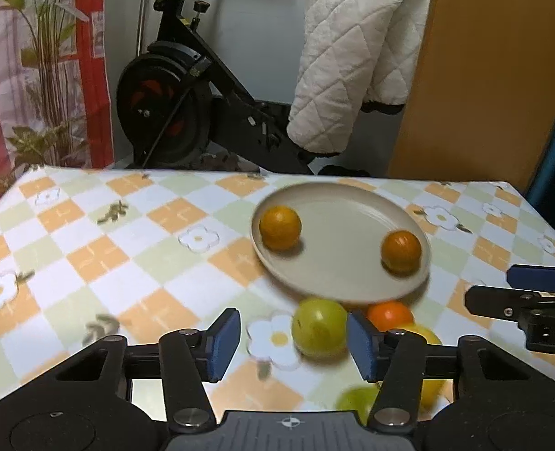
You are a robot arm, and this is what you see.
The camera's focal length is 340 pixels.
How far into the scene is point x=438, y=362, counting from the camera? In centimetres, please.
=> 8.7 centimetres
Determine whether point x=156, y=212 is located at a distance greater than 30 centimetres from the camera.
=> yes
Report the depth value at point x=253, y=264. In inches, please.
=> 13.5 inches
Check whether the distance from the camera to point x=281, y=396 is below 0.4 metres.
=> yes
